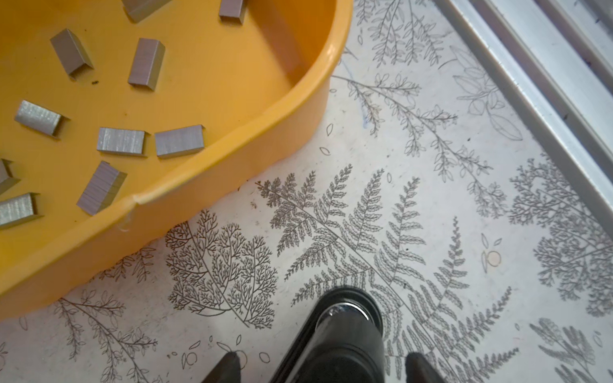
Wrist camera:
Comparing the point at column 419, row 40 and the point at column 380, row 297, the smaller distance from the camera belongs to the point at column 380, row 297.
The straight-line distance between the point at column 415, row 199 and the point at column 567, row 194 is 3.2 in.
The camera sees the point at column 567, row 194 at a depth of 5.3 in.
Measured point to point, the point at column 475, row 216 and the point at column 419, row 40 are 4.0 in apart.
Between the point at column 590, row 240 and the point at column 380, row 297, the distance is 4.5 in.
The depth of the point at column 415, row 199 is 5.7 in.
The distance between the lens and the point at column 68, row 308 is 6.2 in.
